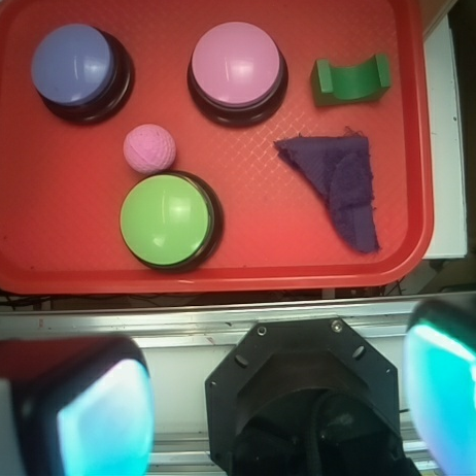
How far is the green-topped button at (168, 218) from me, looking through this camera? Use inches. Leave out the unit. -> 10.2
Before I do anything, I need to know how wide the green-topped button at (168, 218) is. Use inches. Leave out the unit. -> 3.0
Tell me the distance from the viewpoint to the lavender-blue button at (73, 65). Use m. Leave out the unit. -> 0.256
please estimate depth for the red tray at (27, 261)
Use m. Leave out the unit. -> 0.289
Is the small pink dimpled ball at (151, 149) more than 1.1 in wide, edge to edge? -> yes
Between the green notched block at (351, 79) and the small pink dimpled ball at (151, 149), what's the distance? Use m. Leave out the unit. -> 0.172
